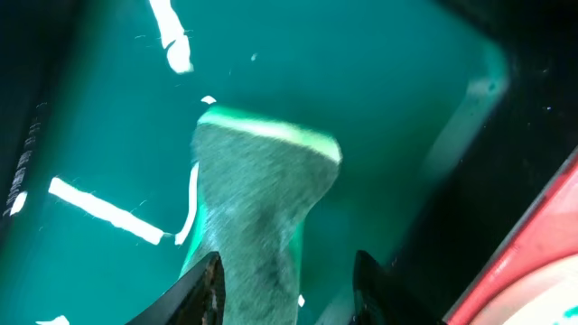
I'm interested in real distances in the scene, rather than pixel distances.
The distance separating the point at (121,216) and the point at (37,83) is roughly 2.5 in.
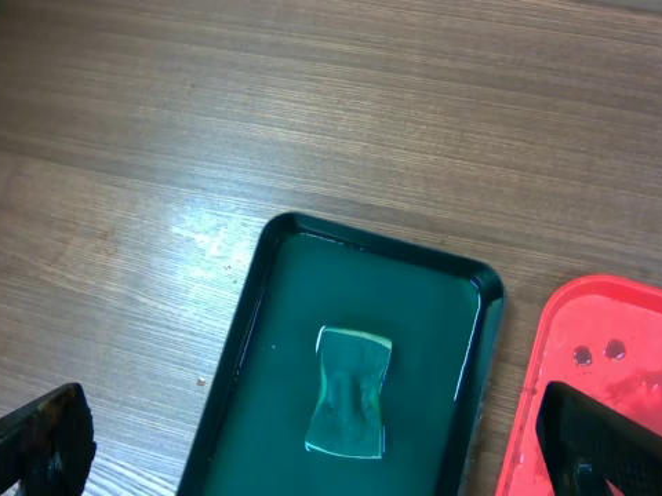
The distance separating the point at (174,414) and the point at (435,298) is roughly 9.2 in.
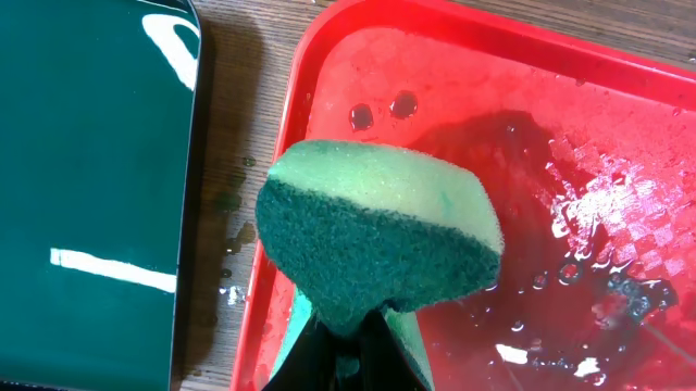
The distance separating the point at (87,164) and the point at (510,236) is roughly 10.2 in.
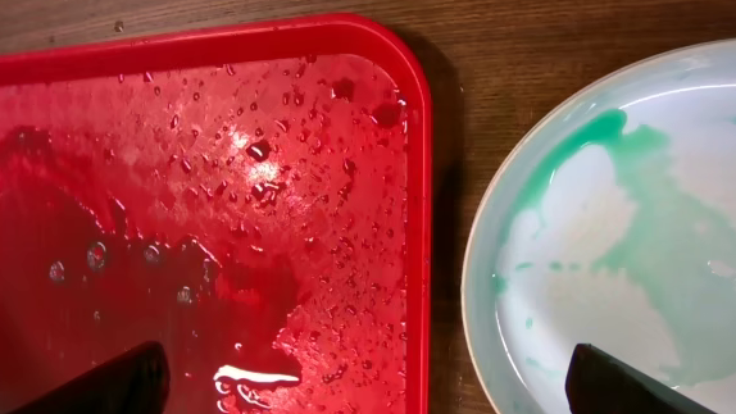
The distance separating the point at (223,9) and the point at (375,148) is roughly 4.6 in.
